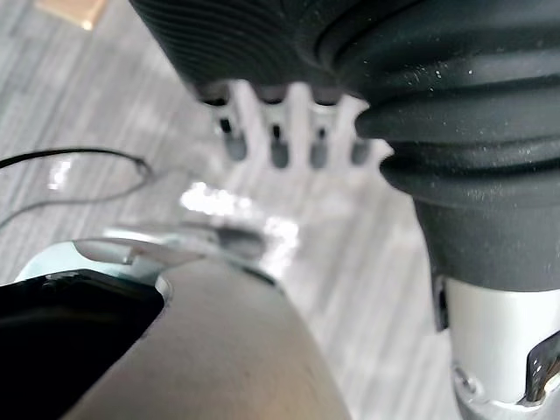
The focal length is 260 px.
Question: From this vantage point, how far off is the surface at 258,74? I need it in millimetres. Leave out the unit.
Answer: 84

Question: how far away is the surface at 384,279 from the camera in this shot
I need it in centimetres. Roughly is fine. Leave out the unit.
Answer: 62

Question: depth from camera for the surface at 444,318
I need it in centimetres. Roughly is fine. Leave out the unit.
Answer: 8

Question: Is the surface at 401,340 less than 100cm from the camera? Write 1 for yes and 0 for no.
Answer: 1

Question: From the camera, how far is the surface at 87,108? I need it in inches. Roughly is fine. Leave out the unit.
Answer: 21

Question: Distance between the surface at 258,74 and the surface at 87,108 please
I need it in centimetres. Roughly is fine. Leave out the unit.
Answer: 63

